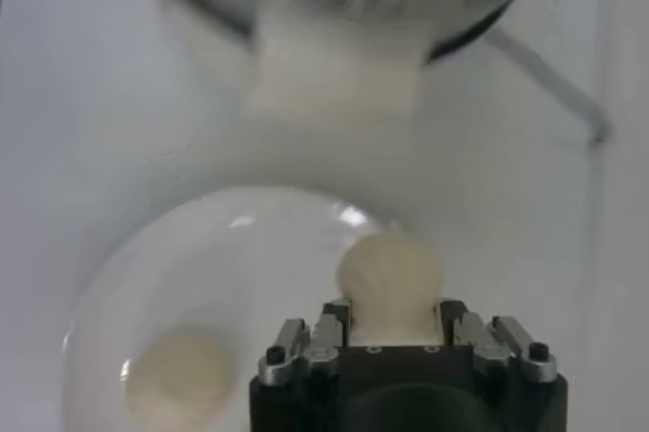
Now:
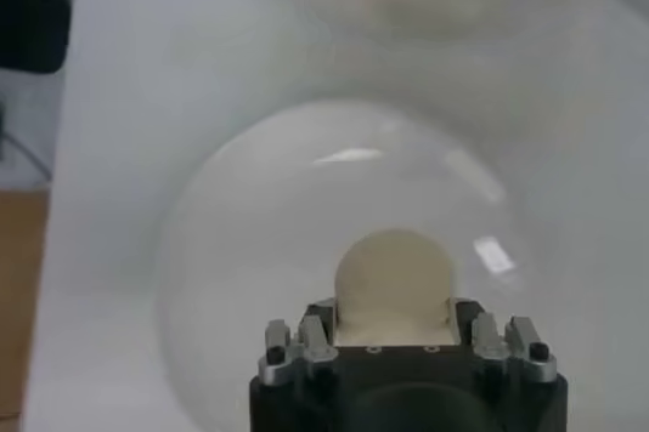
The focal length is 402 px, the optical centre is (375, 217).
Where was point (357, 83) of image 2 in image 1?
[274, 159]
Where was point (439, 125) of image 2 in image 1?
[356, 203]
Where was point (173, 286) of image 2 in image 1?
[76, 365]
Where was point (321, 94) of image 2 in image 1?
[236, 170]
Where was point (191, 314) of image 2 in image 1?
[94, 393]
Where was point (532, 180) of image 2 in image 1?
[452, 255]
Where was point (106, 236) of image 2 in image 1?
[5, 315]
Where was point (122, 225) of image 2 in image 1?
[23, 303]
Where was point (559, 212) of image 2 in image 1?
[478, 287]
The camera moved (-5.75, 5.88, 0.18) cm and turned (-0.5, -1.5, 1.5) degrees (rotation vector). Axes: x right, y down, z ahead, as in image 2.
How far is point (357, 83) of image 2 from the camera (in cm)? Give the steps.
Same point in image 1: (274, 159)
Lens distortion: small
Corrected for the turn = (274, 159) rotated by (0.5, 1.5, -1.5) degrees = (283, 158)
Disparity in y = 158 - 83 = 75 px
Pixels from centre = 158 - 217 = -59 px
Depth = (focal length * move down - pixels from centre * move ahead) / disparity = (402 * 5.88 - (-59) * 0.18) / 75 = (2363.76 - (-10.62)) / 75 = 2374.38 / 75 = 31.7 cm
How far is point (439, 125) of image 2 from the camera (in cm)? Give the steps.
Same point in image 1: (356, 203)
Lens distortion: small
Corrected for the turn = (356, 203) rotated by (0.5, 1.5, -1.5) degrees = (366, 200)
Disparity in y = 200 - 125 = 75 px
Pixels from centre = 200 - 217 = -17 px
Depth = (focal length * move down - pixels from centre * move ahead) / disparity = (402 * 5.88 - (-17) * 0.18) / 75 = (2363.76 - (-3.06)) / 75 = 2366.82 / 75 = 31.6 cm
